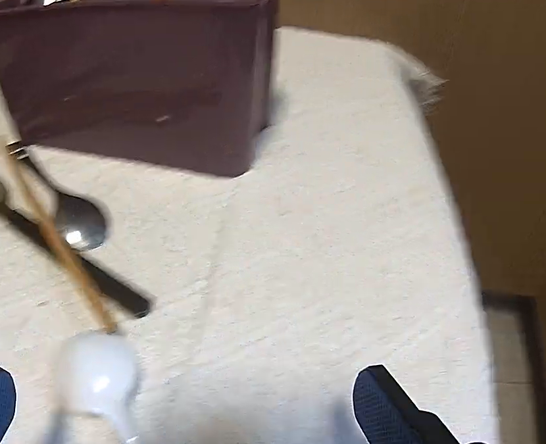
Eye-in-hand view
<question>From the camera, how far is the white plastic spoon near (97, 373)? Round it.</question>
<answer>6 inches</answer>
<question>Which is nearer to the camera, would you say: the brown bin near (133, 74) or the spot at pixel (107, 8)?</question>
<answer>the spot at pixel (107, 8)</answer>
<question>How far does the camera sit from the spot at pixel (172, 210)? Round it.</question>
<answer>8 inches</answer>
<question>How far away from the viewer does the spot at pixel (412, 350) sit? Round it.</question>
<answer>7 inches</answer>
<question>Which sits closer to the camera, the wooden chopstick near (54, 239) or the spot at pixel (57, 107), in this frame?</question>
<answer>the wooden chopstick near (54, 239)</answer>
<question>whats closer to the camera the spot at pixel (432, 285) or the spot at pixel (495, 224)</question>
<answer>the spot at pixel (432, 285)</answer>
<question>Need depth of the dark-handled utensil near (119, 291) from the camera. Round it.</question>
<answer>7 inches</answer>
